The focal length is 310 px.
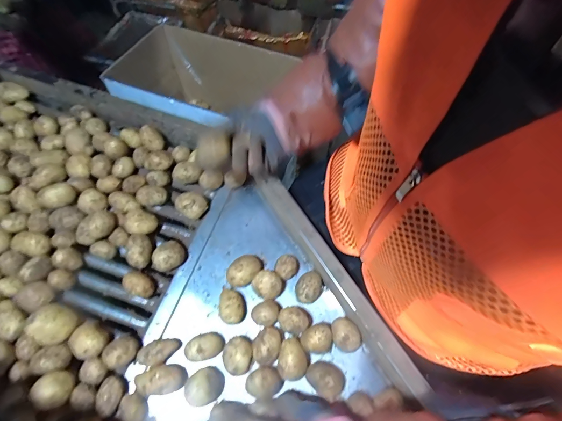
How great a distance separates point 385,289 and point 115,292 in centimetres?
41.4

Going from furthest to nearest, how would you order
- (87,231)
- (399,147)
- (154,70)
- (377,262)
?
(154,70)
(87,231)
(377,262)
(399,147)

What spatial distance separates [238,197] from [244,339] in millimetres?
249

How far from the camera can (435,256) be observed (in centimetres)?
24.5

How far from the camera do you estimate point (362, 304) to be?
0.449 meters

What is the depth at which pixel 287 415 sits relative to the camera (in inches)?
15.54

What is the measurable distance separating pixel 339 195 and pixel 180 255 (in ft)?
0.897

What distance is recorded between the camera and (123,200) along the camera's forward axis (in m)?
0.532

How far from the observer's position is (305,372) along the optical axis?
432 millimetres

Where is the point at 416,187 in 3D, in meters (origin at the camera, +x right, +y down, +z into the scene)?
(0.099, -0.017, 0.224)

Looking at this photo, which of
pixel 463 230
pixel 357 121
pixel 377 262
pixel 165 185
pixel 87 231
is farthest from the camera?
pixel 165 185

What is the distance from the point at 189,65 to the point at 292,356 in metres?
0.805

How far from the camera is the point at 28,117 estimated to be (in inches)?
23.84

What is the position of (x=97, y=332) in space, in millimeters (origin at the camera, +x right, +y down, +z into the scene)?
(-258, 172, 432)

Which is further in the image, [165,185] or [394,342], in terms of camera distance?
[165,185]

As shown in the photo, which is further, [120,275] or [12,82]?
[12,82]

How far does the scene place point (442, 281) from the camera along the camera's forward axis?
25.0 centimetres

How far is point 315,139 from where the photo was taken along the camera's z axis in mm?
447

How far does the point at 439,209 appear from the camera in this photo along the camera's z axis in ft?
0.706

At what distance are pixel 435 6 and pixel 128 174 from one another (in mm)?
537

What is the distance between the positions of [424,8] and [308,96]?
0.766 ft

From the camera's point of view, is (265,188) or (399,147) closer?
(399,147)

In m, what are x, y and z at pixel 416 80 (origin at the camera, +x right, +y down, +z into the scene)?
(0.091, -0.087, 0.206)
